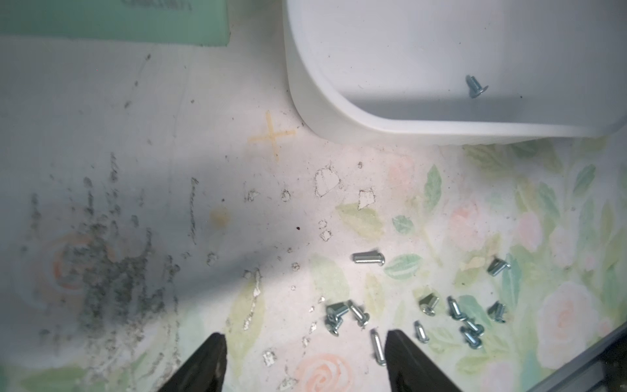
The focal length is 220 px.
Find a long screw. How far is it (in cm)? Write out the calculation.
Location: (377, 345)
Opposite edges: (373, 329), (382, 365)
Size in pixels = √((382 − 373)² + (365 − 329)²) = 37 px
Real size ≈ 3.0 cm
Depth = focal length × real size ÷ size in pixels = 220 × 3.0 ÷ 37 = 17.8 cm
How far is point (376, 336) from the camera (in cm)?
17.9
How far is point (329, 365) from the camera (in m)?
0.171
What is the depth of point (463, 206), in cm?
19.8
